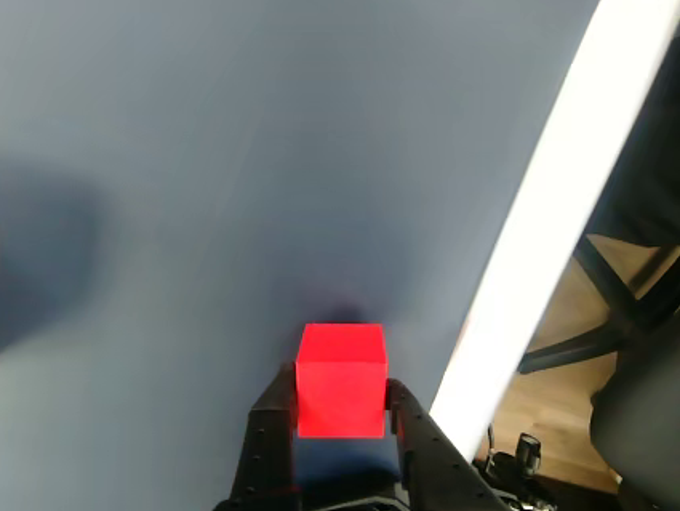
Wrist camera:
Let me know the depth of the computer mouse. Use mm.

No computer mouse in view

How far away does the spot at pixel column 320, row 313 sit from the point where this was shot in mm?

Around 174 mm

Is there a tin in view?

No

